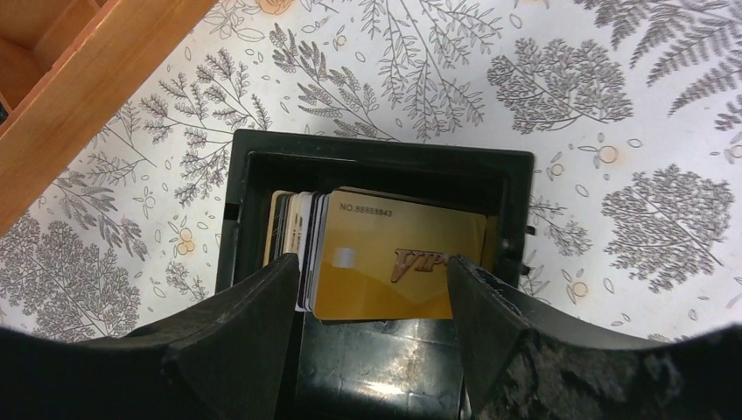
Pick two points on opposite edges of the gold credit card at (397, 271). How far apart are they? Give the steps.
Actual size ≈ 5.4 cm
Endpoints: (390, 319), (408, 201)
Size in the image = √((408 - 390)² + (319 - 201)²) = 119 px
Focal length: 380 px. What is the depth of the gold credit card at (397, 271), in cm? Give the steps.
Depth = focal length × actual size / size in the image = 380 × 5.4 / 119 = 17.2 cm
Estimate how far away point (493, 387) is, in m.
0.091
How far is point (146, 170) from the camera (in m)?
0.262
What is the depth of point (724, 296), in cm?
18.4
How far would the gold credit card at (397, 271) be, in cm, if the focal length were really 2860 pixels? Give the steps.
Depth = focal length × actual size / size in the image = 2860 × 5.4 / 119 = 129.8 cm
